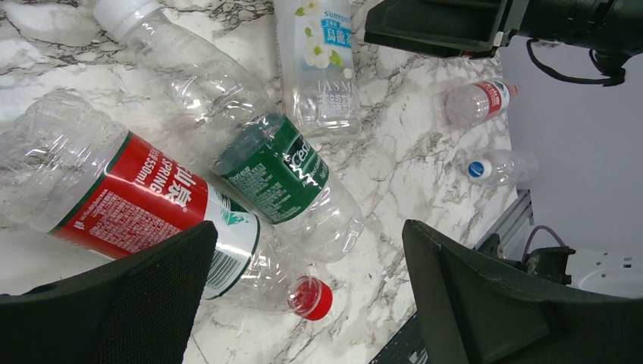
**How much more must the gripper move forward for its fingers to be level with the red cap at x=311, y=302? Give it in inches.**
0.5 in.

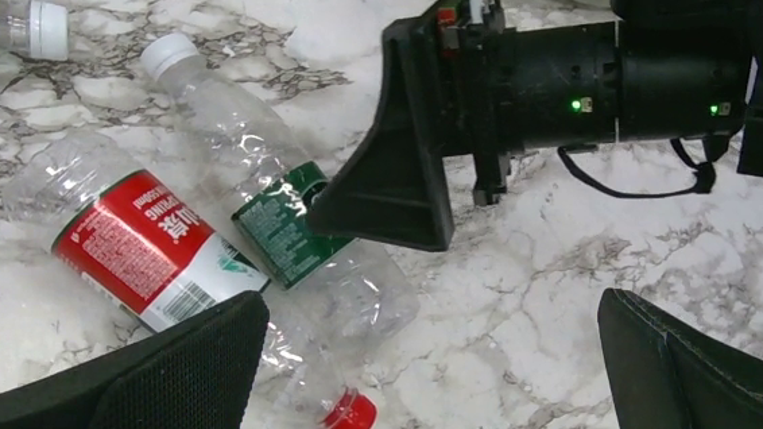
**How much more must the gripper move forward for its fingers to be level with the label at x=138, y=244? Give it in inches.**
3.9 in.

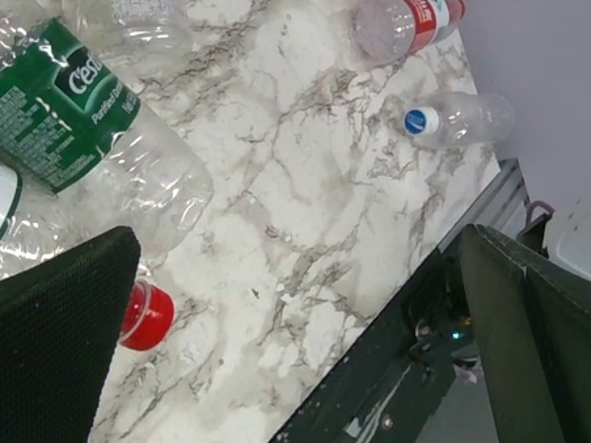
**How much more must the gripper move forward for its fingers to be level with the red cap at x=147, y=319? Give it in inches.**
1.5 in.

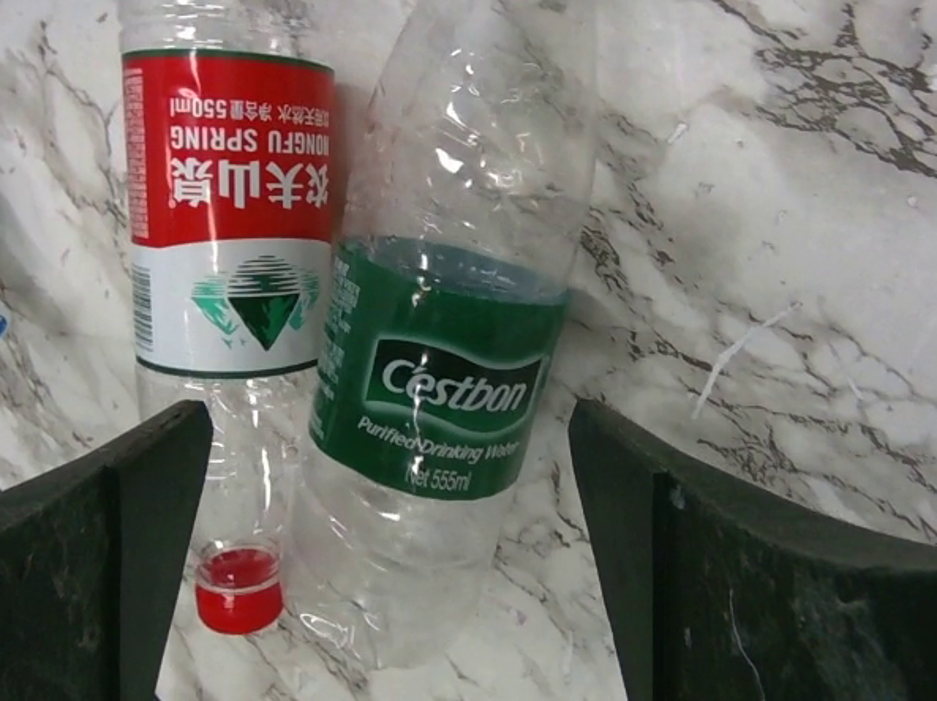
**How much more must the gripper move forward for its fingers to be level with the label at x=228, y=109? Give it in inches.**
3.2 in.

